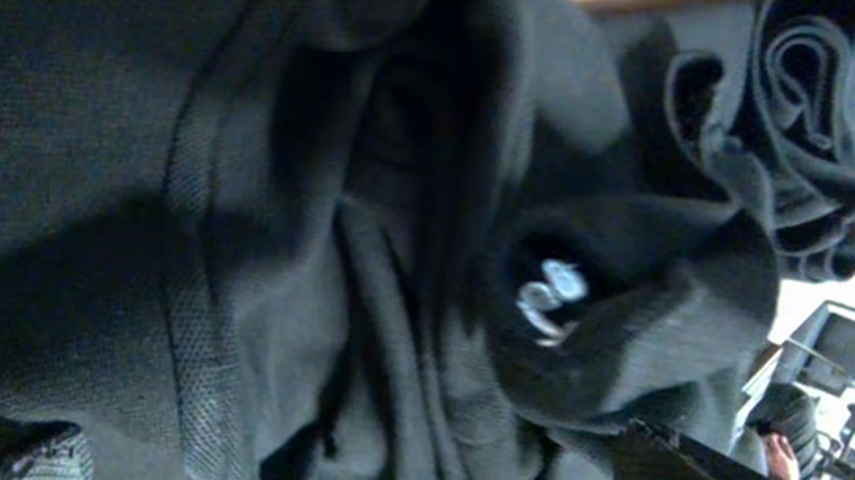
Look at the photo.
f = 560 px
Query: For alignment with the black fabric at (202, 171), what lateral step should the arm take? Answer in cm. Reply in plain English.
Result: The TCP must translate sideways to align with the black fabric at (202, 171), by 2.4cm left.
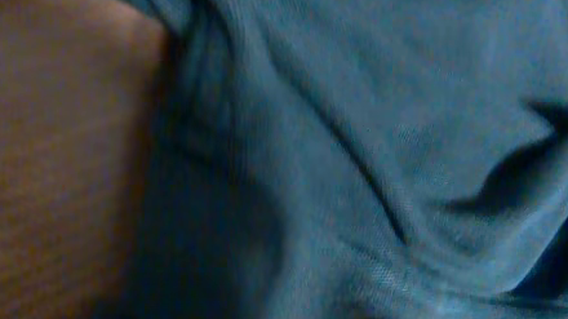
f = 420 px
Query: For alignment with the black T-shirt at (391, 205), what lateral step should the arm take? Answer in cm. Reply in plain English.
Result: The TCP must translate sideways to align with the black T-shirt at (391, 205), by 5.9cm right.
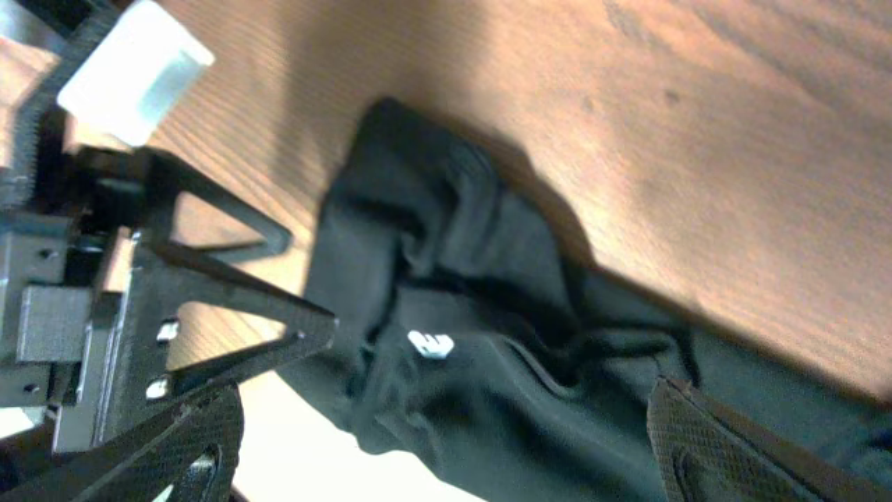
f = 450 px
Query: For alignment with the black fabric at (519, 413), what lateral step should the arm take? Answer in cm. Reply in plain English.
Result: The TCP must translate sideways to align with the black fabric at (519, 413), by 3.9cm right.
